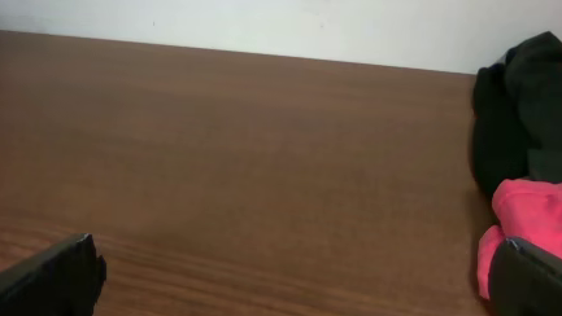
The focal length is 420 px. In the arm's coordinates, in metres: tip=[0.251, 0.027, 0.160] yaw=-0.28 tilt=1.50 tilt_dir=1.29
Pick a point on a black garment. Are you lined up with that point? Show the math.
Black garment: pixel (526, 117)
Spot straight below the gripper: below the image
Error right in the image: about 0.247 m
Error up in the image: about 0.322 m
Image right, in the arm's axes = (cos(yaw), sin(yaw)) = (cos(-0.28), sin(-0.28)) = (0.961, -0.276)
Image up, in the arm's axes = (-sin(yaw), cos(yaw)) = (0.276, 0.961)
Move = error right * image right + error up * image up = 0.247 * (0.961, -0.276) + 0.322 * (0.276, 0.961) = (0.326, 0.241) m
Goal = tip + move = (0.251, 0.027) + (0.326, 0.241) = (0.577, 0.268) m
Length of the move = sqrt(0.326^2 + 0.241^2) = 0.405 m
Lined up (within 0.02 m)? 0.405 >= 0.02, so no
